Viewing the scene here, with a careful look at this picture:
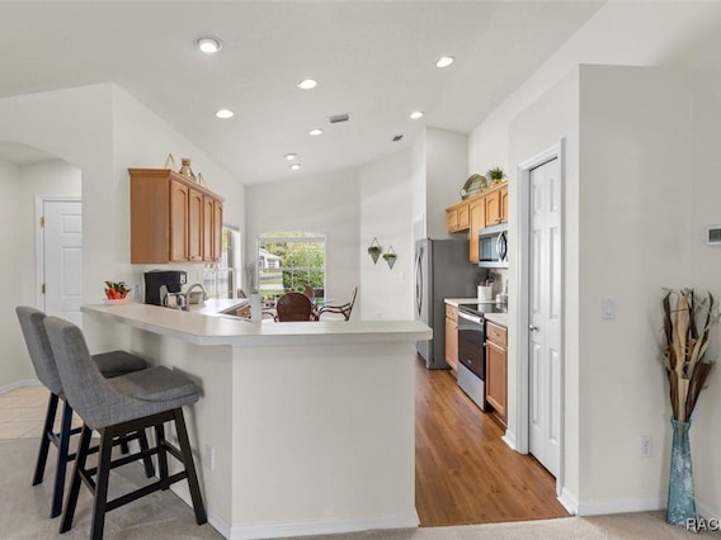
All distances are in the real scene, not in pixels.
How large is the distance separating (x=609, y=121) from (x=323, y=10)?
1.93 meters

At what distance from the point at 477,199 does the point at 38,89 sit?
4217 mm

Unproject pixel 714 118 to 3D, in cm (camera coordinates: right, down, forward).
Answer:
(188, -81, 211)

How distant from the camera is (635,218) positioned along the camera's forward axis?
7.39 feet

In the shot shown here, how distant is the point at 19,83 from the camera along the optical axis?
10.2ft

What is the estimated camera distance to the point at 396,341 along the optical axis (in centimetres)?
209

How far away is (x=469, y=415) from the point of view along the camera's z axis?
12.4 feet

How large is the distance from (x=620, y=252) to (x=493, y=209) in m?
2.21

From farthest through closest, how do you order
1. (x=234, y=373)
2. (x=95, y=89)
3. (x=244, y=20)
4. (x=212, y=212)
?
(x=212, y=212), (x=95, y=89), (x=244, y=20), (x=234, y=373)

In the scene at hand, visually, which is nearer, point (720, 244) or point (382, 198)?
point (720, 244)

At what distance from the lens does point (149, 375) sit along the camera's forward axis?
7.53 feet

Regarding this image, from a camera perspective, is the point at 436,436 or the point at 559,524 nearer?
the point at 559,524

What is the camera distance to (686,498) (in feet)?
6.82

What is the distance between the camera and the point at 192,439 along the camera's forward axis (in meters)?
2.36

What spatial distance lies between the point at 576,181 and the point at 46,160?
5204 millimetres

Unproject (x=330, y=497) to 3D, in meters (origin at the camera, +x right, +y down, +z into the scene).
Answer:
(-0.15, 1.17, 2.11)

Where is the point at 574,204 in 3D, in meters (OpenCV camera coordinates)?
(1.21, -0.37, 2.28)

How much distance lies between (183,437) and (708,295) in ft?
9.44

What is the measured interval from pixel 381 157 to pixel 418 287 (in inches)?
116

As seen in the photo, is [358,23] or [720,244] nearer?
[720,244]

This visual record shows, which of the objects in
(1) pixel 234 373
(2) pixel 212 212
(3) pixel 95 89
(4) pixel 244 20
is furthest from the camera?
(2) pixel 212 212

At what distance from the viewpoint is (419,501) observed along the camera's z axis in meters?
2.39

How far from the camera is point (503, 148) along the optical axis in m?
5.07
